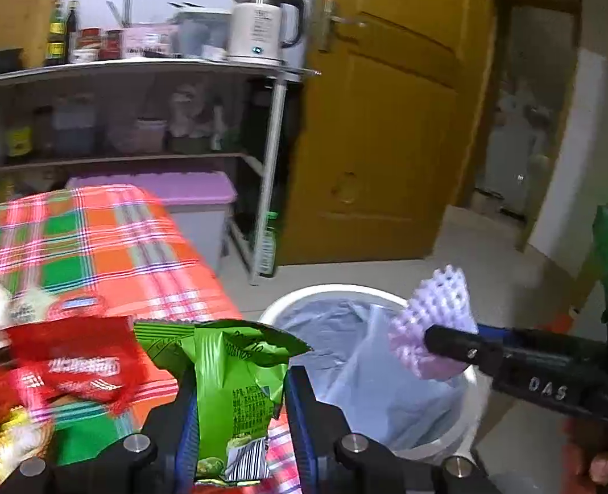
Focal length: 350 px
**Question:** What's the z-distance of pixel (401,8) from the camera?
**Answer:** The distance between the lens and pixel (401,8) is 1003 mm.

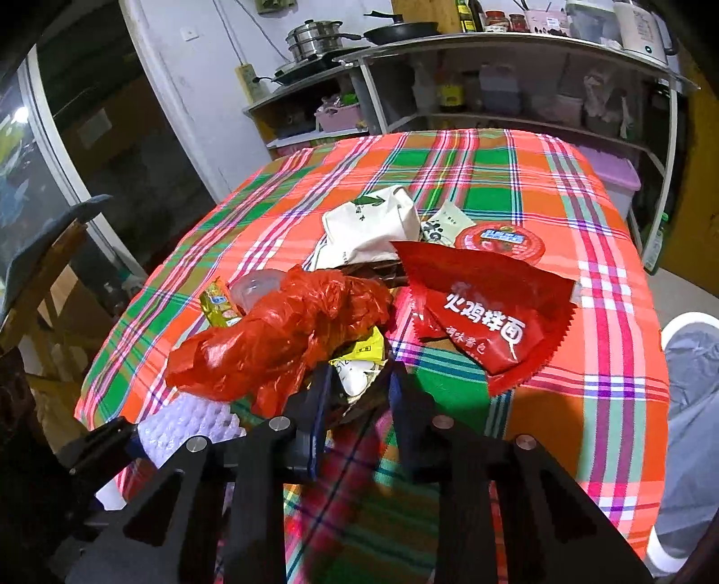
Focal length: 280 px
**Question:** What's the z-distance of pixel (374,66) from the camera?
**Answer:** The distance between the lens and pixel (374,66) is 725 mm.

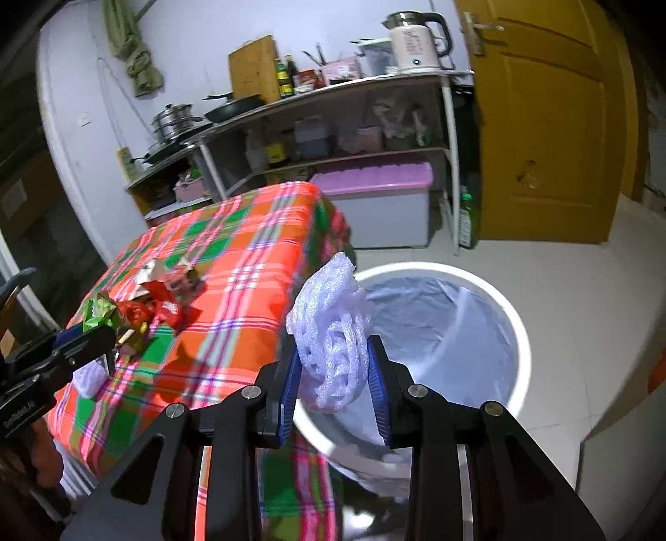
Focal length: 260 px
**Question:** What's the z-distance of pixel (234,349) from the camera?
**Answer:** The distance between the lens and pixel (234,349) is 213 mm.

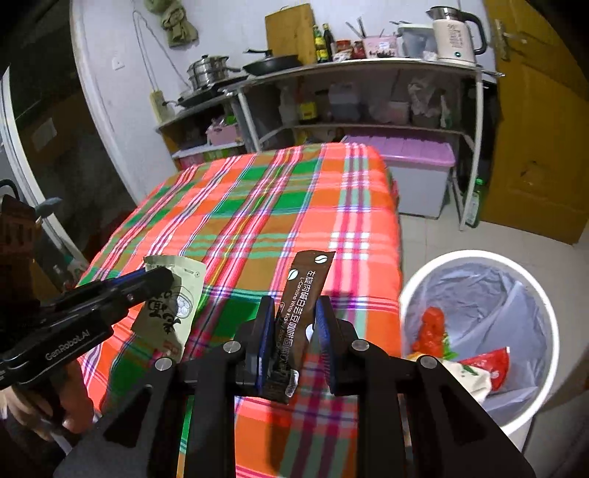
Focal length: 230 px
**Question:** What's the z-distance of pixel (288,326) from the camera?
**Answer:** The distance between the lens and pixel (288,326) is 115 mm.

